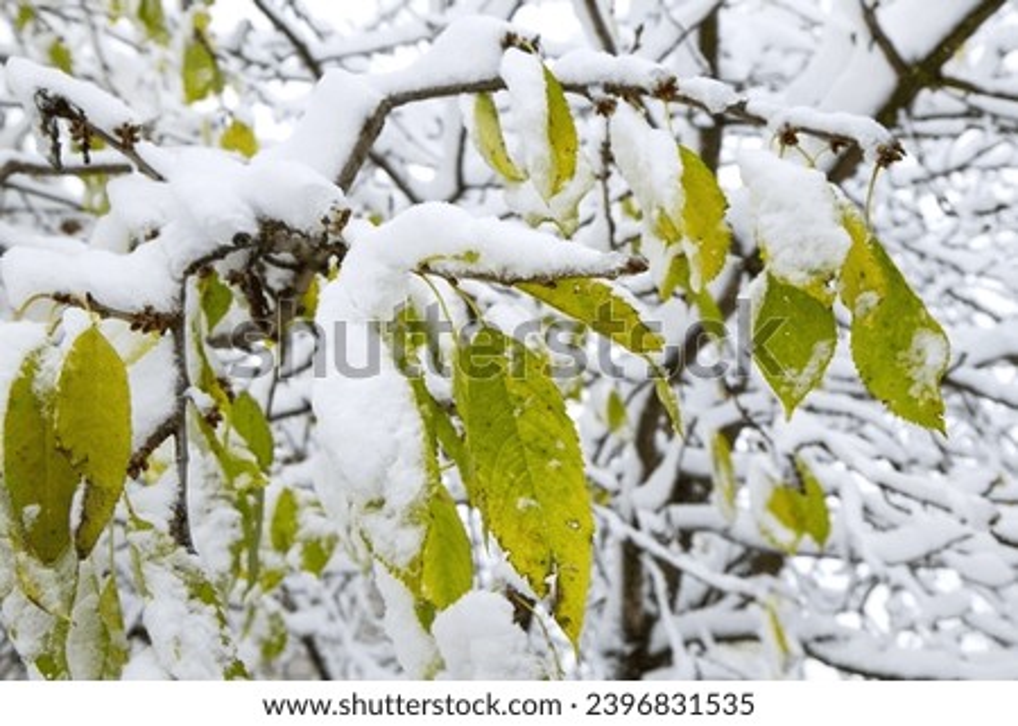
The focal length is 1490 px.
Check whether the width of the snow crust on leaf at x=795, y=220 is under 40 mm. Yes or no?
yes
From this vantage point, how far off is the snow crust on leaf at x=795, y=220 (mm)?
452 mm
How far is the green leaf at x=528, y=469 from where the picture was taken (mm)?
393 mm
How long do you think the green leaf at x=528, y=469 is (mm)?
86 mm
